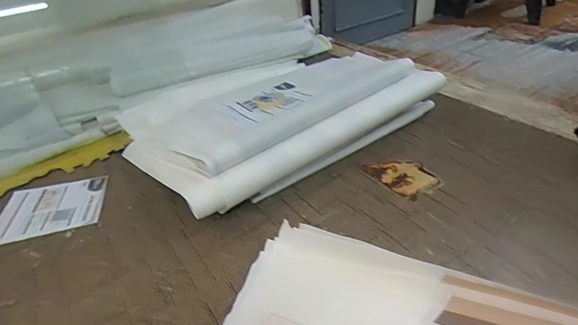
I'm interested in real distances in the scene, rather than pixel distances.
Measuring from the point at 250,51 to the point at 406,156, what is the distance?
0.795 m

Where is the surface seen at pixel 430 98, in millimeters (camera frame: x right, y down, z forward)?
(517, -233, 1365)

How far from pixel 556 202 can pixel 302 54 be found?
3.820 ft

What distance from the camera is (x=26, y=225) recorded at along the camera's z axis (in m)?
1.048

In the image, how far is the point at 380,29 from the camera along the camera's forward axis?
228.6 centimetres

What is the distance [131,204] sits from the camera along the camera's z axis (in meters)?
1.058

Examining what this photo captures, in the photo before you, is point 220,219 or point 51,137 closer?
point 220,219

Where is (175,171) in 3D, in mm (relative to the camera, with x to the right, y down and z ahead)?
(-315, 24, 1039)

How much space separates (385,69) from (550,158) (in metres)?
0.556

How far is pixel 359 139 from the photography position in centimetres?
113.3

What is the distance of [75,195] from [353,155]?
33.55 inches

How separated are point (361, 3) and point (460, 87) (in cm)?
96.1

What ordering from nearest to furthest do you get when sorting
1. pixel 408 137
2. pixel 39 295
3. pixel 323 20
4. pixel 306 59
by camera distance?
pixel 39 295 → pixel 408 137 → pixel 306 59 → pixel 323 20

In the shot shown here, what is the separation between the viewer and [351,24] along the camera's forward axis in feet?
7.230

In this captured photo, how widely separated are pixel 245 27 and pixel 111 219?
938mm

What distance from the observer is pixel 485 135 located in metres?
1.148

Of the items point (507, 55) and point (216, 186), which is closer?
point (216, 186)

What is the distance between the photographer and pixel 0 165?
127.9 cm

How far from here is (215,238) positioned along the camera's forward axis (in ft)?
3.105

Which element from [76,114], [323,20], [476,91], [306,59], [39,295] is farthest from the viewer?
[323,20]

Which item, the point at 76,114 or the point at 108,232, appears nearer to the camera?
the point at 108,232

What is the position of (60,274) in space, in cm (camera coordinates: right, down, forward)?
(-54.5, 26.8, 89.2)

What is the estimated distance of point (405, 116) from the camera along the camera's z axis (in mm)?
1221
